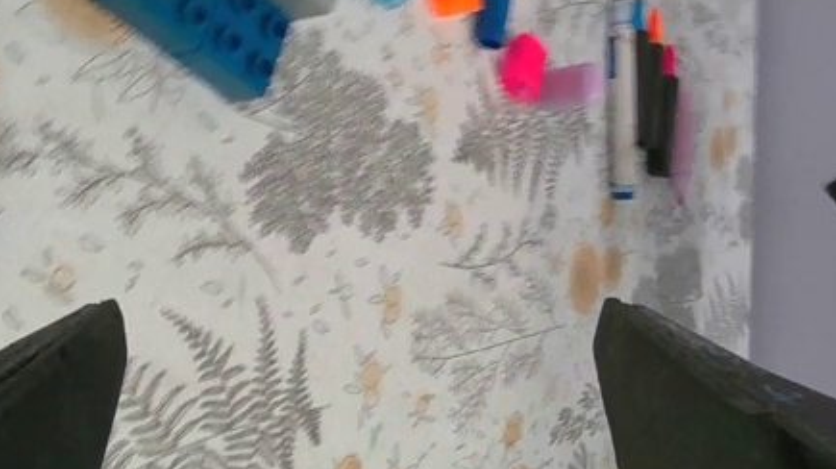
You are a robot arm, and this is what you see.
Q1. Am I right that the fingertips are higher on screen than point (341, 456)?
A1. Yes.

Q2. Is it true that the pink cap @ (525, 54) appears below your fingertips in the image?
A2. No.

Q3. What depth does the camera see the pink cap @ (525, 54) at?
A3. Depth: 446 millimetres.

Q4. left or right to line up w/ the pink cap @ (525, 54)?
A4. Looks like right.

